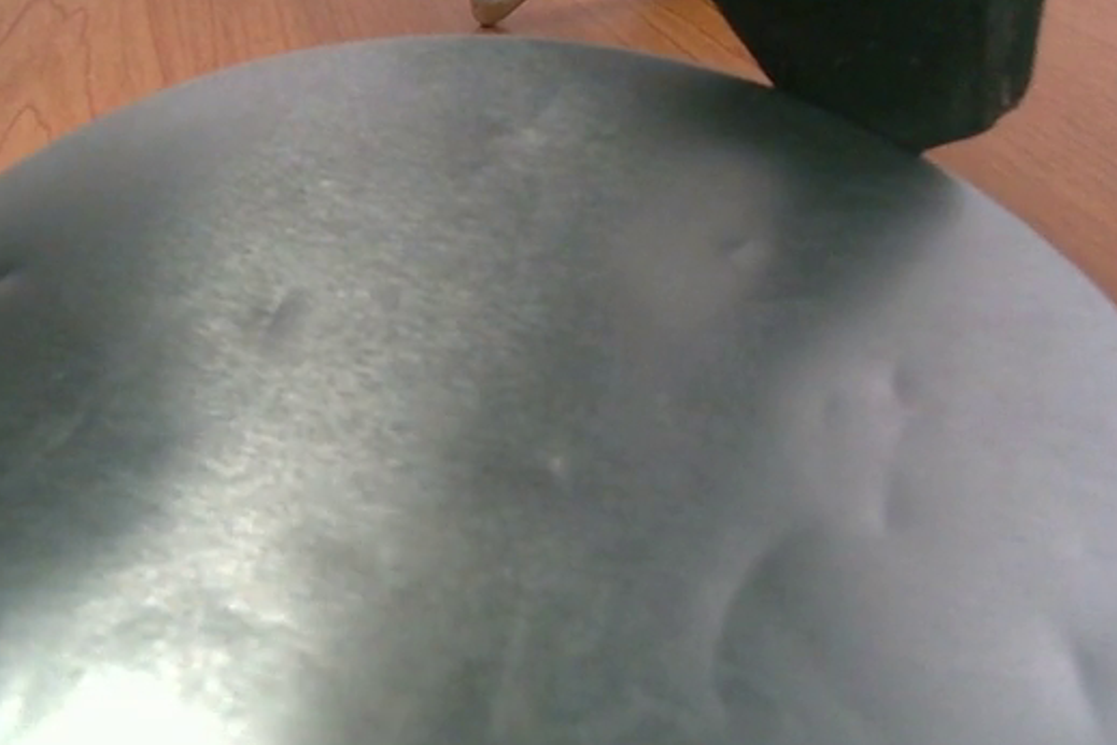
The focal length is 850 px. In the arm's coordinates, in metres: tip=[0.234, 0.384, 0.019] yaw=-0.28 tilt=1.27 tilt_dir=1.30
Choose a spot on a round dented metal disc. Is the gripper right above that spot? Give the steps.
Round dented metal disc: pixel (422, 474)
Spot straight below the gripper: (492, 695)
Offset right in the picture ≈ -0.003 m
Offset up in the picture ≈ -0.019 m, after correcting for the viewing angle (in raw pixels, the point is above the landing spot)
Picture right, in the arm's axes = (cos(yaw), sin(yaw)) = (cos(-0.28), sin(-0.28)) = (0.961, -0.276)
Picture up, in the arm's axes = (-sin(yaw), cos(yaw)) = (0.276, 0.961)
Move = offset right · picture right + offset up · picture up = -0.003 · (0.961, -0.276) + (-0.019) · (0.276, 0.961) = (-0.008, -0.017) m
Target = tip + move = (0.234, 0.384) + (-0.008, -0.017) = (0.226, 0.367) m
Length of the move = √((-0.008)² + (-0.017)²) = 0.019 m
Lined up (within 0.02 m)? 0.019 < 0.02, so yes
